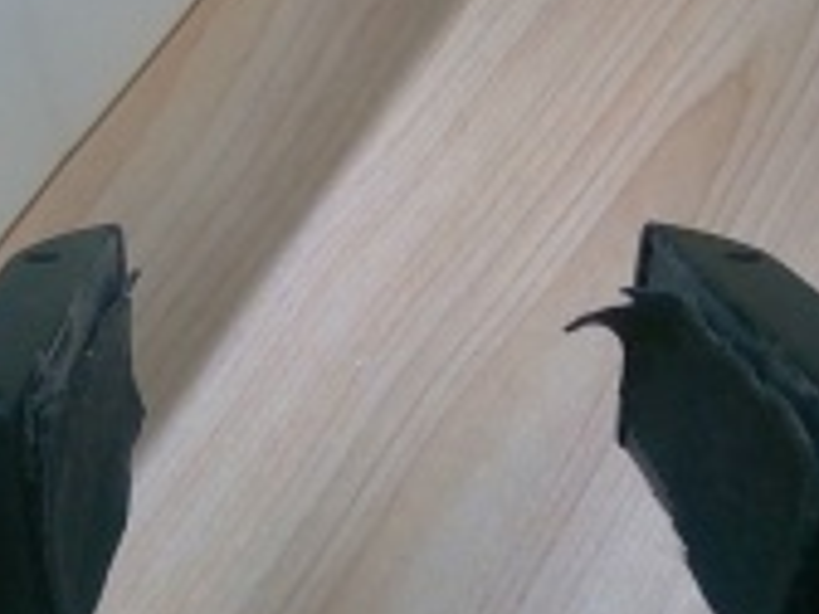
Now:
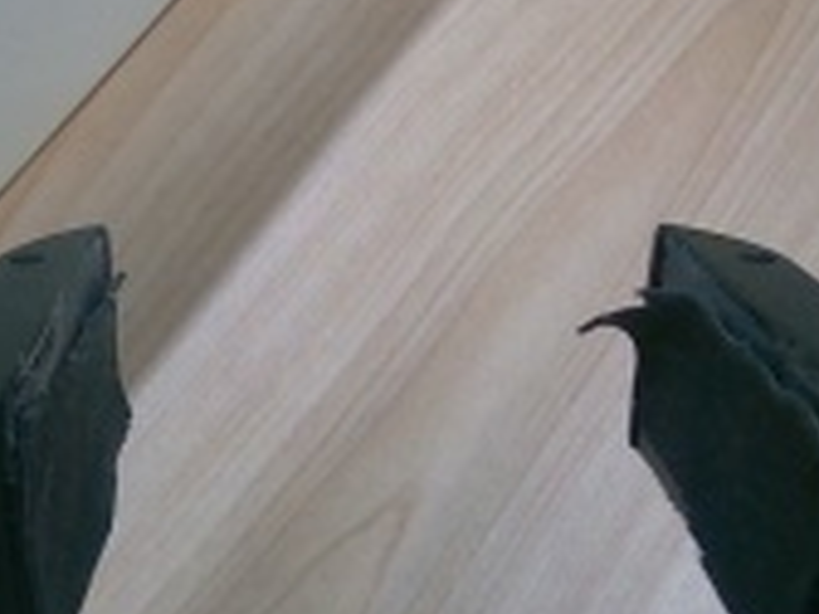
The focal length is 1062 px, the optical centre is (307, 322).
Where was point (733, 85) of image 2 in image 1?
[687, 213]
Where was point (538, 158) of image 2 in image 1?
[473, 313]
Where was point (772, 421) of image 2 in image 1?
on the gripper
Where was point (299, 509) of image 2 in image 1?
out of view
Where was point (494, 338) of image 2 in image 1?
[430, 530]
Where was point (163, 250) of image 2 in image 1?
hidden
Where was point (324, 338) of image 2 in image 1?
[237, 543]
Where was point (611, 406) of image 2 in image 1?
[565, 603]
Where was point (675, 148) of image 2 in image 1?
hidden
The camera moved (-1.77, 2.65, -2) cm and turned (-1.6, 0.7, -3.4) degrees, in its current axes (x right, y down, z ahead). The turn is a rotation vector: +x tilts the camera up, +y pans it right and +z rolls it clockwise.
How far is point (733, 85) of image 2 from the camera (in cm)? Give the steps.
Same point in image 1: (687, 213)
Lens distortion: small
With the camera's turn undone = (687, 213) rotated by (1.6, -0.7, 3.4) degrees = (680, 206)
Parallax in y = 206 - 85 = 121 px
Pixels from centre = 206 - 322 = -116 px
Depth = (focal length · move down - pixels from centre · move ahead) / parallax = (1062 · 2.65 - (-116) · (-2)) / 121 = (2814.3 - 232) / 121 = 2582.3 / 121 = 21.3 cm
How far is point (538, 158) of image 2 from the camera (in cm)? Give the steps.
Same point in image 1: (473, 313)
Lens distortion: small
With the camera's turn undone = (473, 313) rotated by (1.6, -0.7, 3.4) degrees = (461, 293)
Parallax in y = 293 - 158 = 135 px
Pixels from centre = 293 - 322 = -29 px
Depth = (focal length · move down - pixels from centre · move ahead) / parallax = (1062 · 2.65 - (-29) · (-2)) / 135 = (2814.3 - 58) / 135 = 2756.3 / 135 = 20.4 cm
